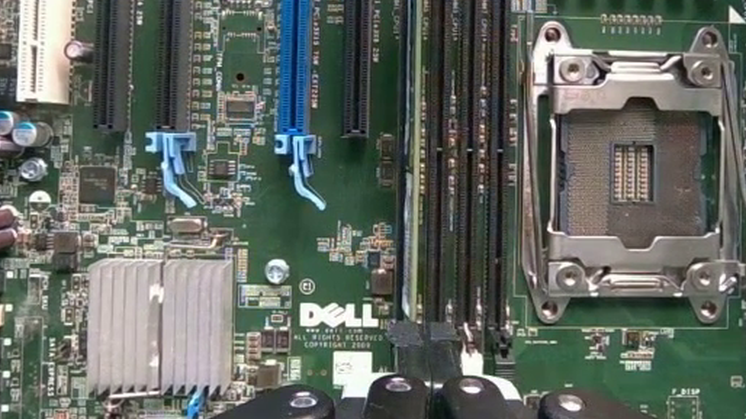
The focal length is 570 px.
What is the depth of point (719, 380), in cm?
20.0
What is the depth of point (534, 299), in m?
0.197
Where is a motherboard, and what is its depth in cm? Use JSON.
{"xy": [330, 63], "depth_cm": 19.8}
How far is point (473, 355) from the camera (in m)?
0.182
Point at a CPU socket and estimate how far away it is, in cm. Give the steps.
Location: (636, 196)
Opposite edges: (639, 52), (639, 296)
Size in the image = 296 - 52 = 244 px
Real size ~ 8.4 cm
Depth = focal length * real size / size in the image = 570 * 8.4 / 244 = 19.6 cm
